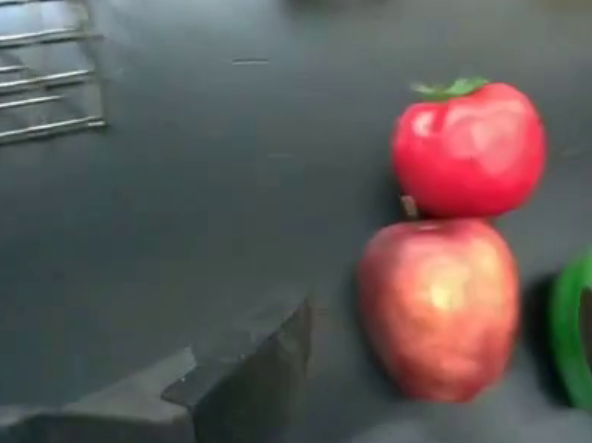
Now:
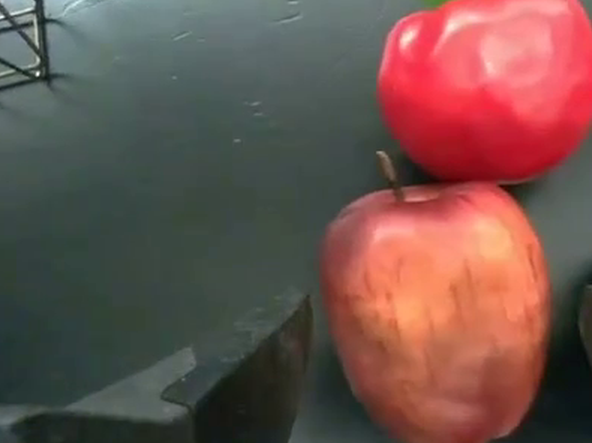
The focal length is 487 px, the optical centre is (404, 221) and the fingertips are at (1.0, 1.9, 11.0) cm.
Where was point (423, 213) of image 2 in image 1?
[441, 237]
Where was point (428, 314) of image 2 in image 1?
[449, 302]
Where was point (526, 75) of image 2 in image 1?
[501, 151]
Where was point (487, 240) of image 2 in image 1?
[484, 255]
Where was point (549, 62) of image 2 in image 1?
[514, 143]
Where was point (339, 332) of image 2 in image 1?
[386, 313]
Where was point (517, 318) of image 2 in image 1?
[503, 305]
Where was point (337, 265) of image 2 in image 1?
[385, 268]
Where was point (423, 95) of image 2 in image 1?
[432, 160]
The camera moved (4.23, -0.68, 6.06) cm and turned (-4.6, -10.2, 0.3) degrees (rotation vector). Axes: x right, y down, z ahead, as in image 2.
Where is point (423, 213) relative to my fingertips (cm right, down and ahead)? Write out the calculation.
Same point in image 1: (441, 237)
Lens distortion: small
Corrected for the turn = (441, 237) rotated by (4.6, 10.2, -0.3) degrees = (530, 197)
Parallax in x = 530 - 423 = 107 px
Pixels from centre = 530 - 404 = 126 px
Depth = (focal length × move right - pixels from centre × move ahead) / parallax = (487 × 4.23 - 126 × 6.06) / 107 = (2060.01 - 763.56) / 107 = 1296.45 / 107 = 12.1 cm
Right of the camera = (x - centre x) × depth / focal length = (423 - 404) × 12.1 / 487 = 0.5 cm
Down from the camera = (y - centre y) × depth / focal length = (213 - 221) × 12.1 / 487 = -0.2 cm
From the fingertips = (right, down, depth) - fingertips = (0.5, -0.2, 12.1) - (1.0, 1.9, 11.0) = (-0.5, -2.1, 1.1) cm
Is that point where the fingertips would close? no
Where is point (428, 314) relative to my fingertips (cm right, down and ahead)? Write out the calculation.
Same point in image 1: (449, 302)
Lens distortion: small
Corrected for the turn = (449, 302) rotated by (4.6, 10.2, -0.3) degrees = (538, 264)
Parallax in x = 538 - 428 = 110 px
Pixels from centre = 538 - 404 = 134 px
Depth = (focal length × move right - pixels from centre × move ahead) / parallax = (487 × 4.23 - 134 × 6.06) / 110 = (2060.01 - 812.04) / 110 = 1247.97 / 110 = 11.3 cm
Right of the camera = (x - centre x) × depth / focal length = (428 - 404) × 11.3 / 487 = 0.6 cm
Down from the camera = (y - centre y) × depth / focal length = (314 - 221) × 11.3 / 487 = 2.2 cm
From the fingertips = (right, down, depth) - fingertips = (0.6, 2.2, 11.3) - (1.0, 1.9, 11.0) = (-0.4, 0.3, 0.3) cm
Is that point where the fingertips would close? yes
